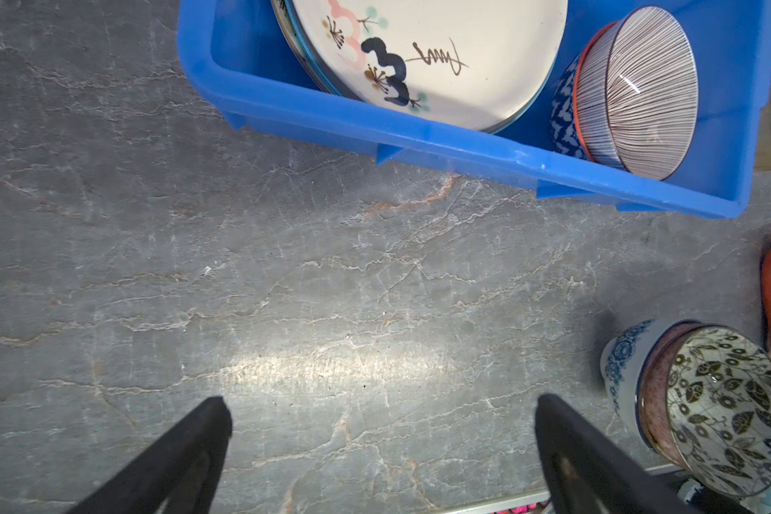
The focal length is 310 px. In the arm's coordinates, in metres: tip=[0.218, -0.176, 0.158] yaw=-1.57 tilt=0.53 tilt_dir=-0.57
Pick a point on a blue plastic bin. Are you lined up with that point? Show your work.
Blue plastic bin: pixel (736, 51)
Spot straight below the gripper: (312, 305)
Error right in the image ≈ 0.294 m
Error up in the image ≈ 0.177 m
Image right, in the arm's axes = (cos(yaw), sin(yaw)) = (cos(-1.57), sin(-1.57)) = (0.001, -1.000)
Image up, in the arm's axes = (-sin(yaw), cos(yaw)) = (1.000, 0.001)
Move = error right * image right + error up * image up = 0.294 * (0.001, -1.000) + 0.177 * (1.000, 0.001) = (0.177, -0.294) m
Target = tip + move = (0.218, -0.176) + (0.177, -0.294) = (0.395, -0.470) m
Length of the move = sqrt(0.177^2 + (-0.294)^2) = 0.343 m
Lined up (within 0.02 m)? 0.343 >= 0.02, so no
